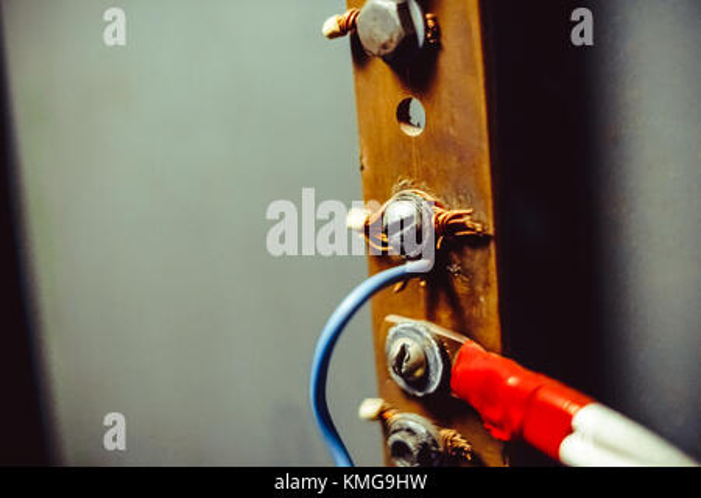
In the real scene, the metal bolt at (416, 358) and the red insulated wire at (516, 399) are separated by 3 centimeters, point to point.
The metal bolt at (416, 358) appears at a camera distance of 19 centimeters.
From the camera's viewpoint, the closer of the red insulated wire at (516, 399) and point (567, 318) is the red insulated wire at (516, 399).
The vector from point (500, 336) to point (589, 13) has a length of 8 centimeters.
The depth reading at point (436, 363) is 19 centimeters.
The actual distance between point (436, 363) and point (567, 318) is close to 3 centimeters.
